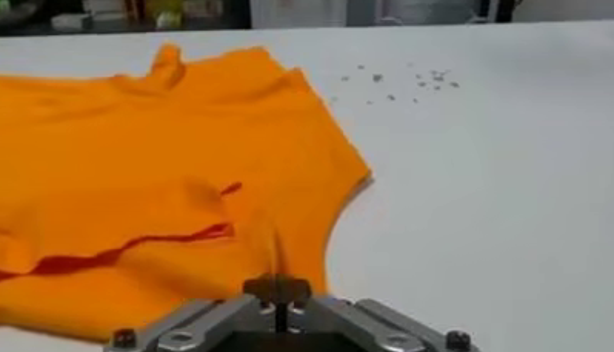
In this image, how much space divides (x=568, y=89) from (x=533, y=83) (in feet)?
0.090

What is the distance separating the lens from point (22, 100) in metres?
0.457

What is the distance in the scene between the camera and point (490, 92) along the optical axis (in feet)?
1.472

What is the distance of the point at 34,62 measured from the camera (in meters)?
0.552

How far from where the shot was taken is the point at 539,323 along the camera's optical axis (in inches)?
9.64

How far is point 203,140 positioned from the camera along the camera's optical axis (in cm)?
38.6

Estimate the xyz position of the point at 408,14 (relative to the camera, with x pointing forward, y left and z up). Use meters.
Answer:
(1.868, -0.363, 0.588)

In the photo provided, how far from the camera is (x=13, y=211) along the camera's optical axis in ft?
1.007

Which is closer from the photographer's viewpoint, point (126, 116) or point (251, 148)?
point (251, 148)

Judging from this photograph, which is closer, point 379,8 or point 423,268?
point 423,268

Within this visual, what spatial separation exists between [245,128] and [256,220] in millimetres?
120

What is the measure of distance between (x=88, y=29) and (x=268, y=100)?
61.72 inches

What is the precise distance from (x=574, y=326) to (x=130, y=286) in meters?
0.215

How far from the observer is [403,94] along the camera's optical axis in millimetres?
451

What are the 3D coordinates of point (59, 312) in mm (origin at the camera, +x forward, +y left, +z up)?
(239, 123, -68)

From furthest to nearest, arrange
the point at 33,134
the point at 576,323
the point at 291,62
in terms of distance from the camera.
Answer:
the point at 291,62
the point at 33,134
the point at 576,323

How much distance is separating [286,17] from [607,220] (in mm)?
1388

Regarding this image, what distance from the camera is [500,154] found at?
0.366 metres

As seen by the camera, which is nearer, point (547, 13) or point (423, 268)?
point (423, 268)

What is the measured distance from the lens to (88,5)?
1786mm

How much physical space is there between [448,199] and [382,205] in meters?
0.041

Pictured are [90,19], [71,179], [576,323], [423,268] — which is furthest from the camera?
[90,19]

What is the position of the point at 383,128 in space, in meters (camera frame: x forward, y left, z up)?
(0.402, -0.059, 0.037)
